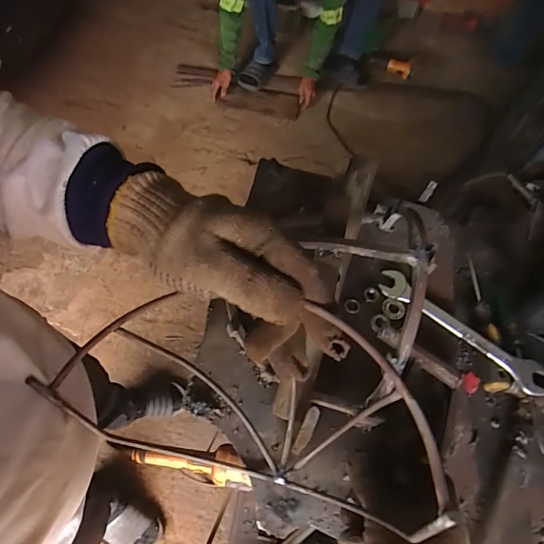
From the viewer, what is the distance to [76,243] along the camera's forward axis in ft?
0.961

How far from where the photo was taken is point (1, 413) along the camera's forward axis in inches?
9.51

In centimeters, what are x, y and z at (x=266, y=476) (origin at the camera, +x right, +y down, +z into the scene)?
(-0.5, 18.8, 37.2)

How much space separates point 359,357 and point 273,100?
1.595 m

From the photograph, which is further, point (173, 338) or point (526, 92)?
point (526, 92)

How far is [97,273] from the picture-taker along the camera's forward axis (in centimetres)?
137.0

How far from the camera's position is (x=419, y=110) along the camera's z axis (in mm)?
1795

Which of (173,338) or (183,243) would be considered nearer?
(183,243)

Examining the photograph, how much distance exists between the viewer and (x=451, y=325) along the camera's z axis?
0.467m

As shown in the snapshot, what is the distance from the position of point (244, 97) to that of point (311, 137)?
0.344 metres

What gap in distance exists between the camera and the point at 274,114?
1733mm

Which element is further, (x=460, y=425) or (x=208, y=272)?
(x=460, y=425)

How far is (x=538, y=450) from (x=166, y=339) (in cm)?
105.5

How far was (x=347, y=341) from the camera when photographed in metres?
0.241

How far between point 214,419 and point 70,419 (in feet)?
0.473

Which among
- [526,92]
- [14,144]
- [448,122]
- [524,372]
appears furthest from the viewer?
[448,122]

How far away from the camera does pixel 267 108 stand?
5.713 ft

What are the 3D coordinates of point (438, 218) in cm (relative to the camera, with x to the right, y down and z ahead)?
(22.7, -7.2, 55.0)

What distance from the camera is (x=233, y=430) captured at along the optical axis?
1.301ft

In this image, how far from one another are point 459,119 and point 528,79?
28.2 centimetres

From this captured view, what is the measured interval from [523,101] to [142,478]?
1.867 metres

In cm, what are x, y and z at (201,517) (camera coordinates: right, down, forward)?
(-18.3, 64.6, 106.4)

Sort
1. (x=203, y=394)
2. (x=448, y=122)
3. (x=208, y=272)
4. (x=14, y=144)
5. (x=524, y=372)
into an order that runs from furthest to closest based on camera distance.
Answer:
(x=448, y=122), (x=524, y=372), (x=203, y=394), (x=14, y=144), (x=208, y=272)
